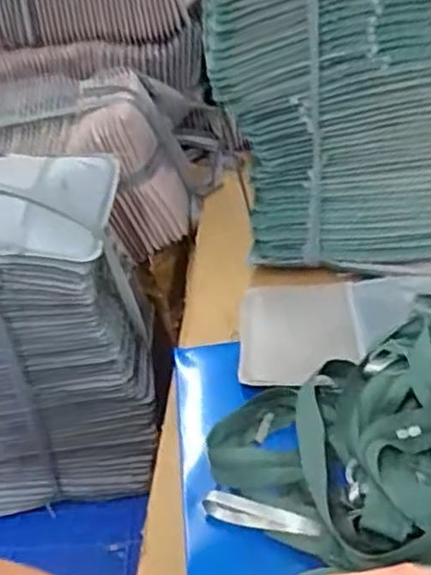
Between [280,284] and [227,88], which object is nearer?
[227,88]

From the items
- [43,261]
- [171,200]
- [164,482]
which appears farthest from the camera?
[171,200]

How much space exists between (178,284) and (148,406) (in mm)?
252

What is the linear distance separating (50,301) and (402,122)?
493 millimetres

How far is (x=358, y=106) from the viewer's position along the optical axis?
2.705 feet

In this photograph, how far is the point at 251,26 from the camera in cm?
77.9

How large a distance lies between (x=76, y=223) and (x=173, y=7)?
548mm

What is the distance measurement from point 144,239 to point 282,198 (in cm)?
24.3

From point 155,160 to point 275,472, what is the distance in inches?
20.90

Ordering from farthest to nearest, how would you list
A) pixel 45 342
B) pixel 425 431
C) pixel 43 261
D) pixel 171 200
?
pixel 171 200
pixel 45 342
pixel 43 261
pixel 425 431

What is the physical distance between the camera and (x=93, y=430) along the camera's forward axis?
36.90 inches

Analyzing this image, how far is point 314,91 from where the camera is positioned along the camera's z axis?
0.812 metres

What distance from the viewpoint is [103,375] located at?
0.865m

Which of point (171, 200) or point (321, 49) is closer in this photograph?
point (321, 49)

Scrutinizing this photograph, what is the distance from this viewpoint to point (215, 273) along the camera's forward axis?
3.849 ft

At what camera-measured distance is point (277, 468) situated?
2.069ft

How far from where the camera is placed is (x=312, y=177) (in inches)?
35.32

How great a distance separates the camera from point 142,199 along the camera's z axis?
996 millimetres

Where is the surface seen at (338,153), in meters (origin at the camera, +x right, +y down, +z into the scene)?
(0.164, -0.178, 0.872)

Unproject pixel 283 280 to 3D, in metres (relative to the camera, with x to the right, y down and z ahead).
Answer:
(0.098, -0.009, 0.937)

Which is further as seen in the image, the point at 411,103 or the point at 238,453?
the point at 411,103

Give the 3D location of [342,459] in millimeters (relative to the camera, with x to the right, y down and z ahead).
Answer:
(126, 171, 648)

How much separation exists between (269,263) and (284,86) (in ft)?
0.799
